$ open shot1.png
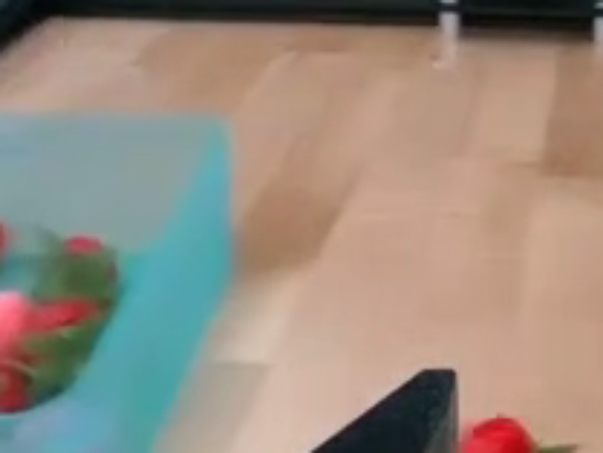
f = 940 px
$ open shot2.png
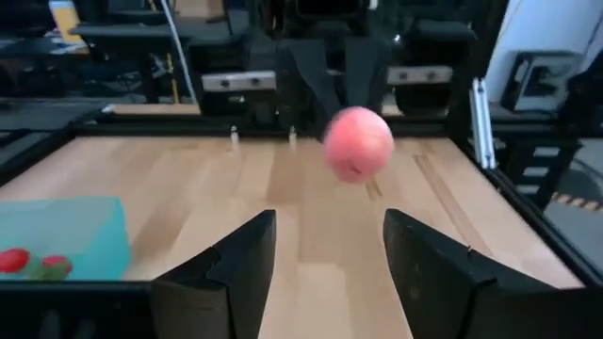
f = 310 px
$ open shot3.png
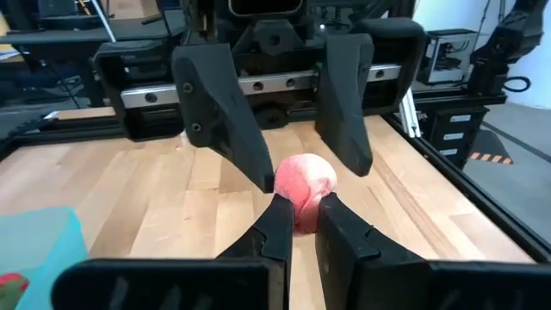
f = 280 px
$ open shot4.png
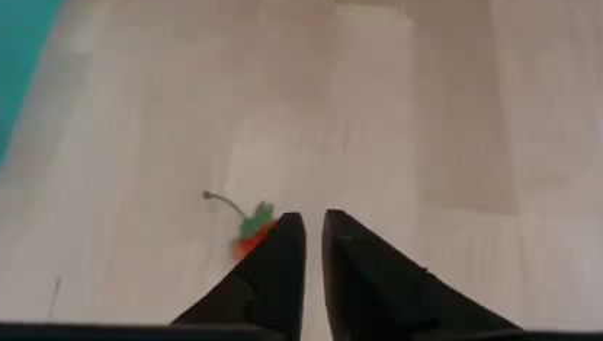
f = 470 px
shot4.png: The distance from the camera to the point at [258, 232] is 21.9 centimetres.
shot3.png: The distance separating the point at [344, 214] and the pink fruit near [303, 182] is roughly 2.0 centimetres.
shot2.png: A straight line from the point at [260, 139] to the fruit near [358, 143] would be 45.6 centimetres long.
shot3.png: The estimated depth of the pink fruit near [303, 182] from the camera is 9.9 centimetres.
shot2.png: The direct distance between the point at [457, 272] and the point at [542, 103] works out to 379.3 centimetres.
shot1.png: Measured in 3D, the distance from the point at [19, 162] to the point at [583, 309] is 26.5 centimetres.
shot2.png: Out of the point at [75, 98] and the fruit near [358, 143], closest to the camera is the fruit near [358, 143].
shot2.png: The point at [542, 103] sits 297.9 centimetres from the camera.
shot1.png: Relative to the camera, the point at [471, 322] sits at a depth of 39.0 centimetres.
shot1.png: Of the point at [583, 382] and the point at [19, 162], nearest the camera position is the point at [583, 382].
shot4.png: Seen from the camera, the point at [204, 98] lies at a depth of 25.6 centimetres.
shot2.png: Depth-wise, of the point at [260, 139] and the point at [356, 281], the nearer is the point at [356, 281].
